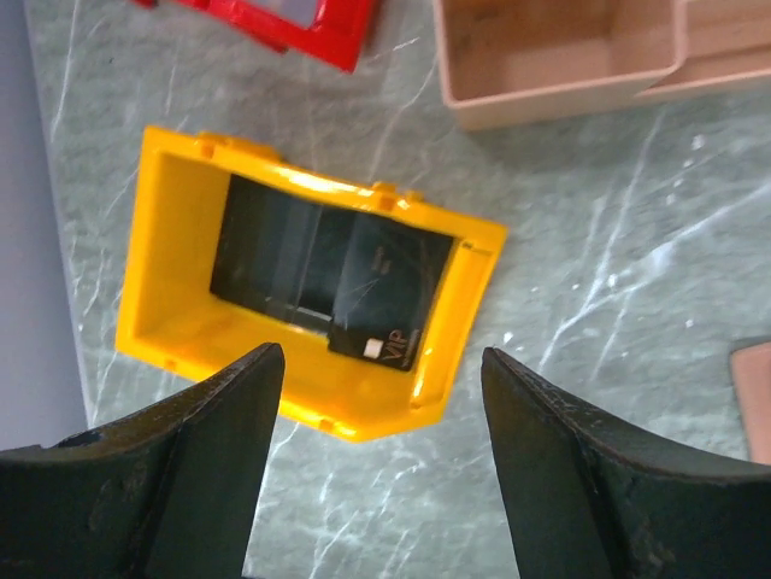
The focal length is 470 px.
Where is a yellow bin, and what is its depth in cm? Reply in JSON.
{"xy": [175, 326], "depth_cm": 27.3}
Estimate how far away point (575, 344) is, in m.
0.280
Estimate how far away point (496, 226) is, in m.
0.238
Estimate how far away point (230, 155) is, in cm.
21.6
